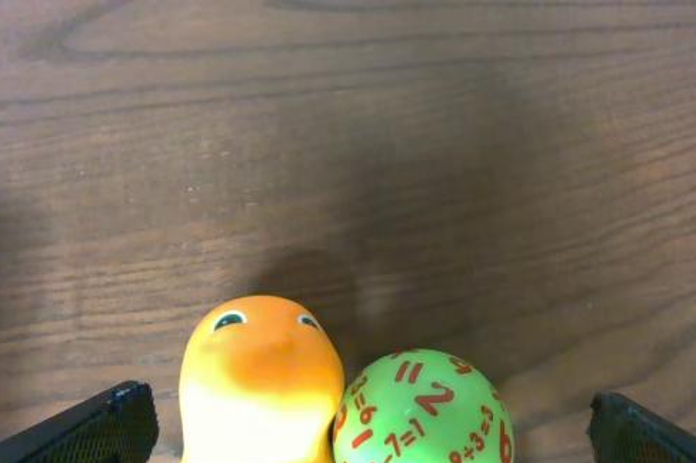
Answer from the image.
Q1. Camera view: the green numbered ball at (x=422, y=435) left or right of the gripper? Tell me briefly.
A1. I'd say right.

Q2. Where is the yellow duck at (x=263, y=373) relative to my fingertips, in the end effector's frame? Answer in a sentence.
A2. Move the gripper 3.5 cm left, 2.8 cm down and 5.1 cm forward.

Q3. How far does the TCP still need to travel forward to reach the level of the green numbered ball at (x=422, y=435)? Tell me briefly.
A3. 3.7 cm.

